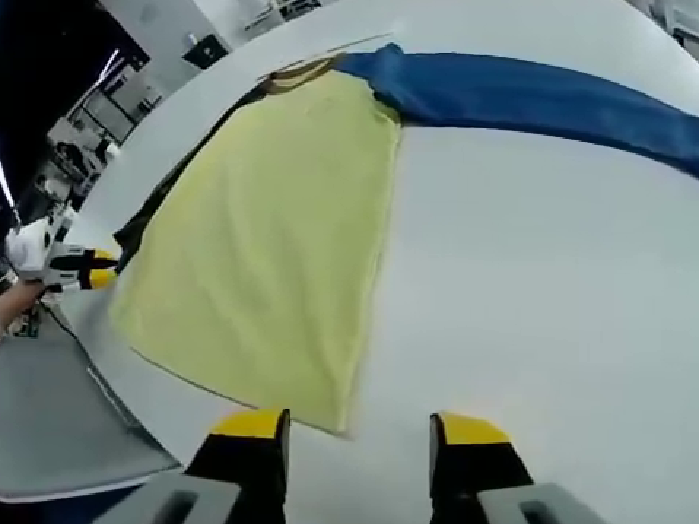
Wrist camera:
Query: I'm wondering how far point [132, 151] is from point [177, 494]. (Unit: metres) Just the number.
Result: 1.280
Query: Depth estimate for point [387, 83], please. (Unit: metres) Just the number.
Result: 0.256
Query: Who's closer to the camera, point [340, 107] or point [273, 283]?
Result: point [273, 283]
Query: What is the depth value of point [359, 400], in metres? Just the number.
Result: 0.135
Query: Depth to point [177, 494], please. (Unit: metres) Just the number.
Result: 0.047
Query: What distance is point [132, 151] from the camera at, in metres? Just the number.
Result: 0.918
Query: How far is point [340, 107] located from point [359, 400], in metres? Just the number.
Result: 0.265
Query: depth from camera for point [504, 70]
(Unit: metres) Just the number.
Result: 0.214
